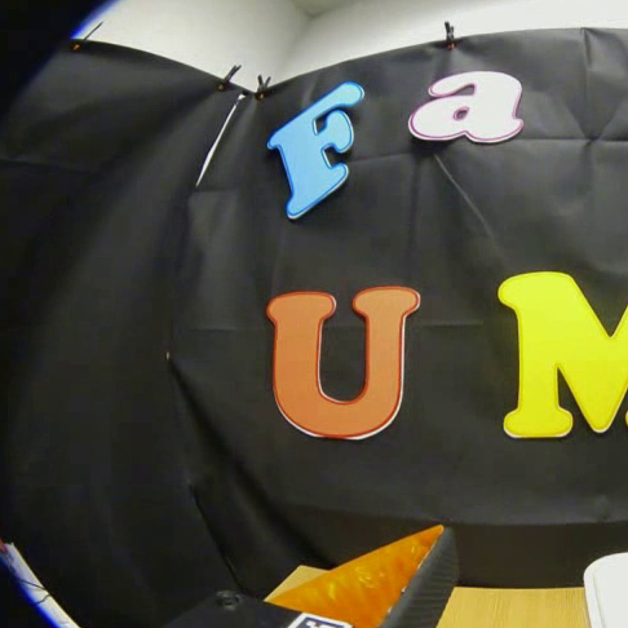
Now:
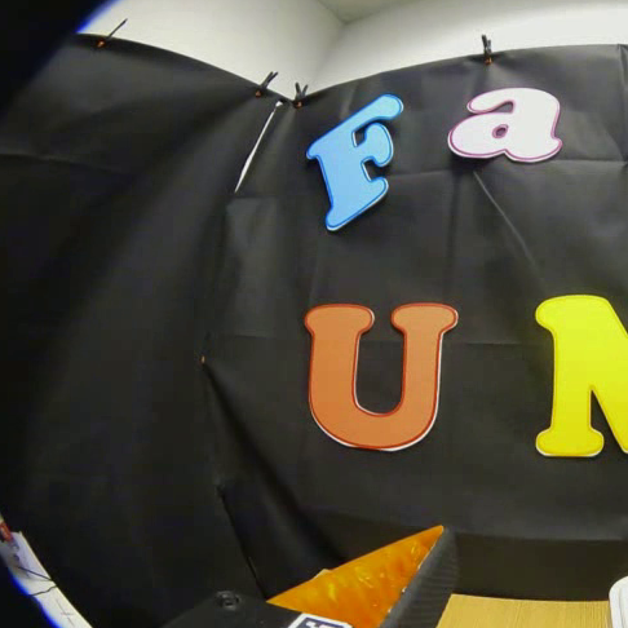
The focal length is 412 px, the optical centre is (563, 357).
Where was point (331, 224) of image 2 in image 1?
[292, 212]
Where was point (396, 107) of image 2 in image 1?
[357, 95]
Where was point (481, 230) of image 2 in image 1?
[442, 212]
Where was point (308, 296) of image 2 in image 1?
[270, 286]
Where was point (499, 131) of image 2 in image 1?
[460, 113]
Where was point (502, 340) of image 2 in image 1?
[465, 321]
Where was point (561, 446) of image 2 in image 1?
[529, 427]
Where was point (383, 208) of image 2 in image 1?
[343, 194]
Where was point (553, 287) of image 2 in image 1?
[516, 265]
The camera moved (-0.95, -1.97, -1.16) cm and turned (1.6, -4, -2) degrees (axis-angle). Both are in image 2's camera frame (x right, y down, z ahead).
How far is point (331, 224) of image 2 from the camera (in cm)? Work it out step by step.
In image 1: (292, 212)
Lens distortion: too large to triangulate
Depth by eye ≈ 68.3 cm
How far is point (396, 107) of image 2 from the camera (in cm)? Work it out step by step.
In image 1: (357, 95)
Lens distortion: too large to triangulate
Depth by eye ≈ 68.7 cm
